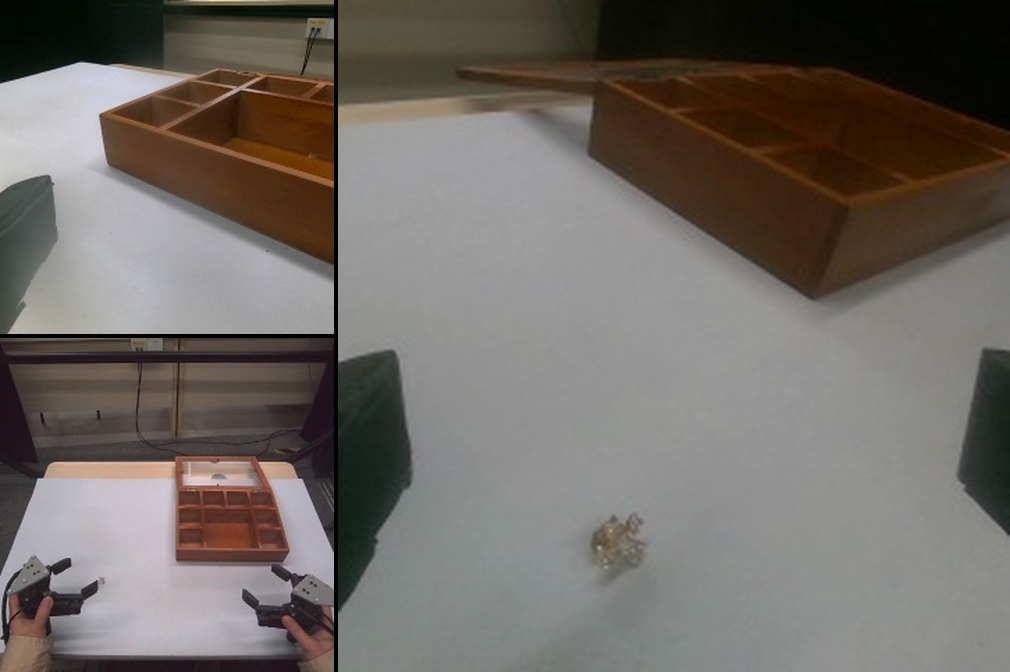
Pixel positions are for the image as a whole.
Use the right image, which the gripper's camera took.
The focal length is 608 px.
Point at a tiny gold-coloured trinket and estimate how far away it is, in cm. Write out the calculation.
Position in the image: (619, 542)
Edges: (591, 549), (644, 542)
Size in the image = √((644 − 591)² + (549 − 542)²) = 53 px
Real size ≈ 1.5 cm
Distance = focal length × real size ÷ size in the image = 608 × 1.5 ÷ 53 = 17.2 cm
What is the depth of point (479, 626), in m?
0.145
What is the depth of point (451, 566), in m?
0.156
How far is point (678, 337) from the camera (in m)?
0.254
